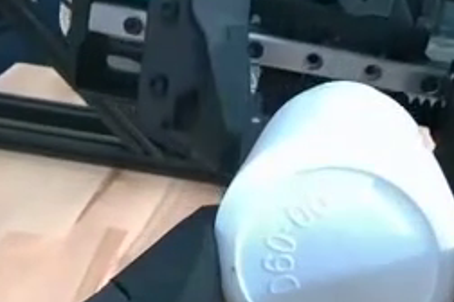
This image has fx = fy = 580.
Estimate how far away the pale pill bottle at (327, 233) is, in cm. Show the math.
Physical span: about 3.7 cm
Endpoints: (224, 286), (443, 176)
Span in pixels = sqrt((443 - 224)^2 + (286 - 176)^2) = 245 px
Distance from the camera = focal length * physical span / span in pixels = 580 * 3.7 / 245 = 8.8 cm
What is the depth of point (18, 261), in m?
0.42
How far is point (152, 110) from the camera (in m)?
0.18
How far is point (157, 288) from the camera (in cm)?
7.2
